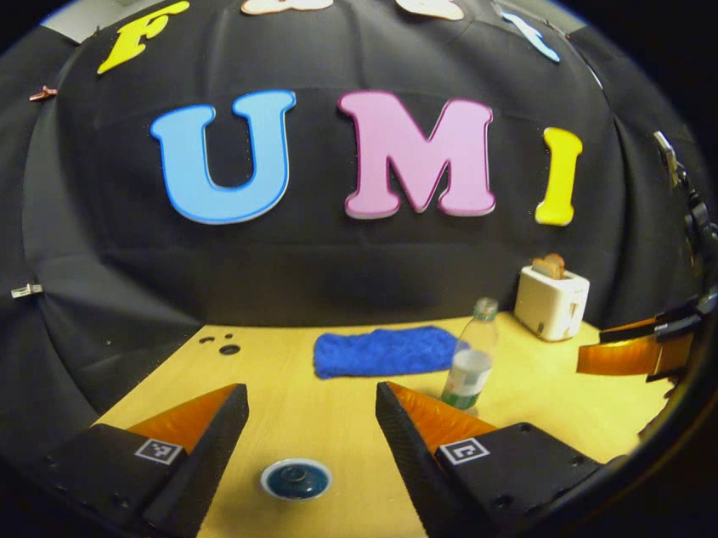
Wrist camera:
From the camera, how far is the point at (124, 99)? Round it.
34 centimetres.
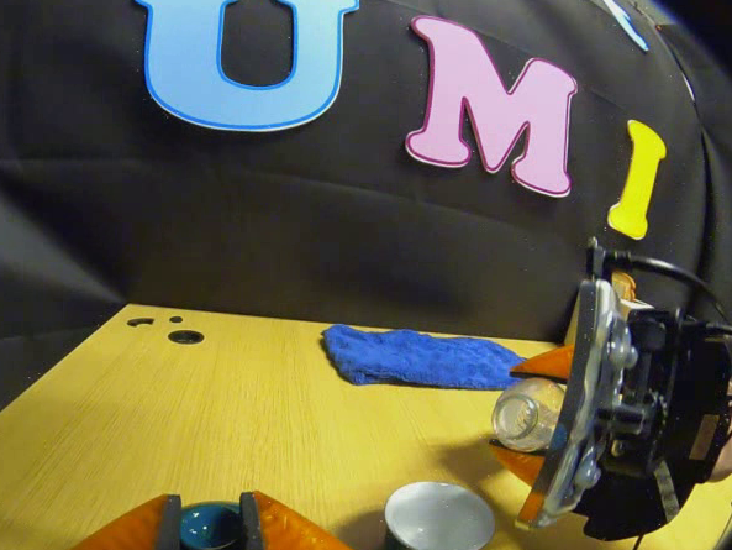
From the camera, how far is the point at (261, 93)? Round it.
50 centimetres.
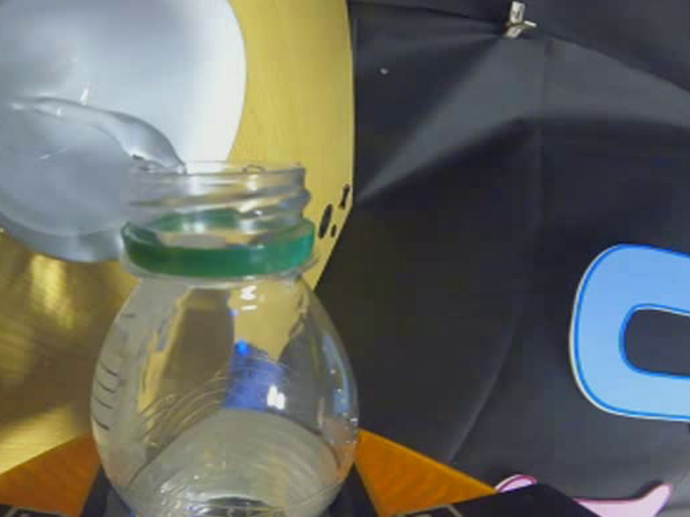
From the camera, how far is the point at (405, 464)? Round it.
11 centimetres.
